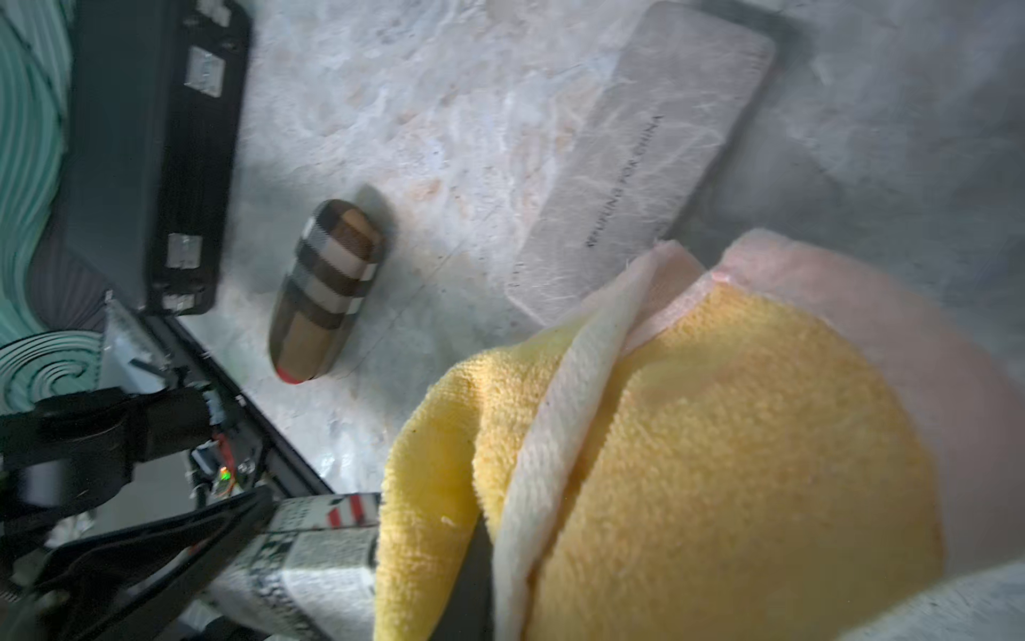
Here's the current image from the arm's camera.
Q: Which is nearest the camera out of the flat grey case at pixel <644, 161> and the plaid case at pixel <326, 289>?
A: the flat grey case
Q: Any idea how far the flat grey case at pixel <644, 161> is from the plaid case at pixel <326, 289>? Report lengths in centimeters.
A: 24.6 cm
